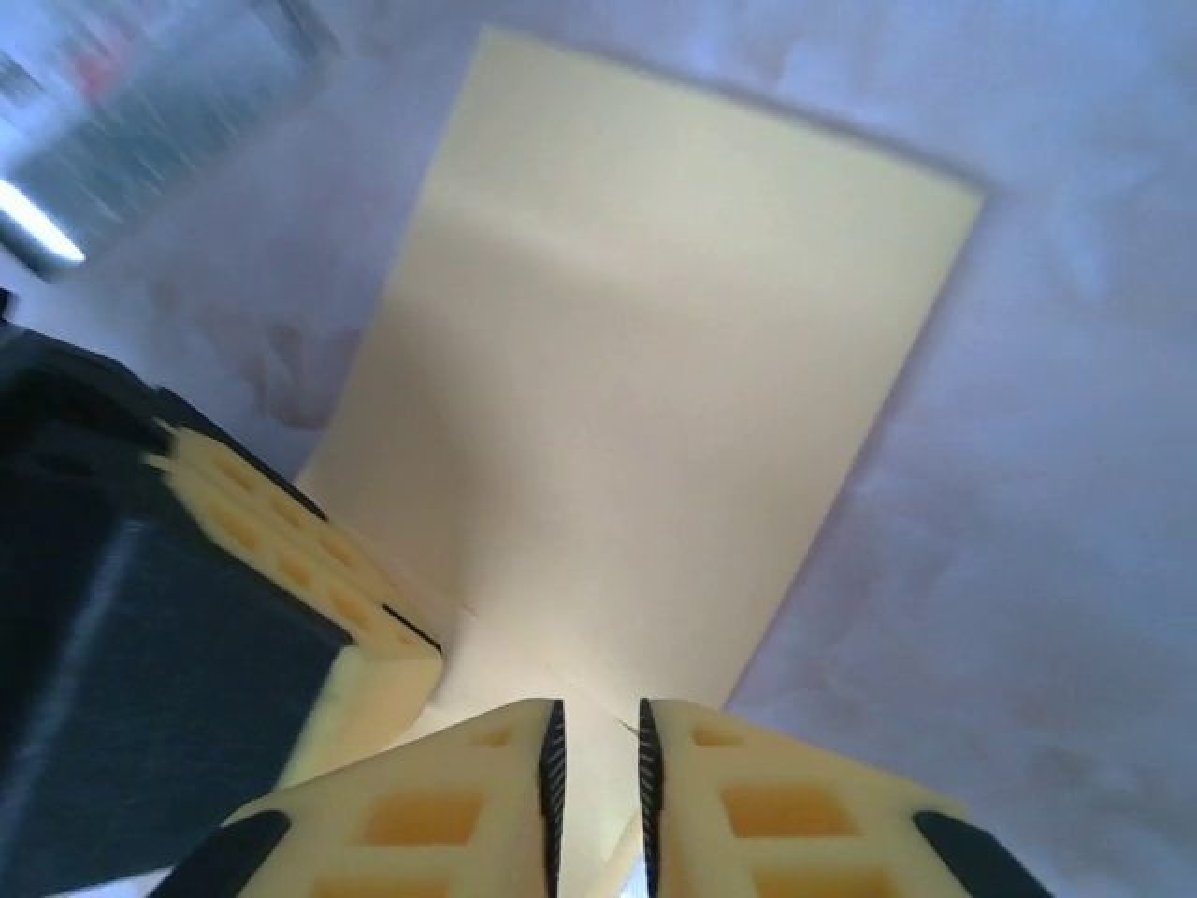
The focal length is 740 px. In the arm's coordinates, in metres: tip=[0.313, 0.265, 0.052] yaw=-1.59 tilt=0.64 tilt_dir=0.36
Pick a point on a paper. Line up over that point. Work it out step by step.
Paper: at (663, 289)
Spot straight below the gripper: (665, 681)
Gap right in the picture ≈ 0.001 m
Gap up in the picture ≈ 0.074 m
Picture right, in the arm's axes = (cos(yaw), sin(yaw)) = (cos(-1.59), sin(-1.59)) = (-0.019, -1.000)
Picture up, in the arm's axes = (-sin(yaw), cos(yaw)) = (1.000, -0.019)
Move = gap right × picture right + gap up × picture up = 0.001 × (-0.019, -1.000) + 0.074 × (1.000, -0.019) = (0.074, -0.002) m
Goal = tip + move = (0.313, 0.265) + (0.074, -0.002) = (0.387, 0.263) m
Length of the move = √(0.074² + (-0.002)²) = 0.074 m
Lined up before the move (within 0.02 m)? 0.074 ≥ 0.02, so no
